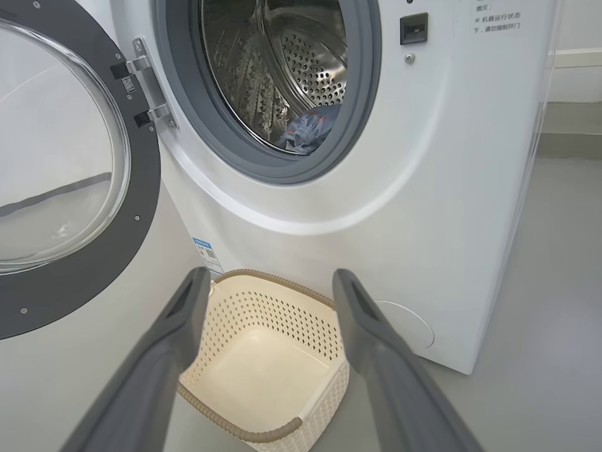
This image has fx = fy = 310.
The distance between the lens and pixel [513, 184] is 0.267 meters.
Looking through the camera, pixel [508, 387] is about 0.442 meters away.
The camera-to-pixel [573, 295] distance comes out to 0.538 meters.
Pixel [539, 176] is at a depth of 0.815 meters.
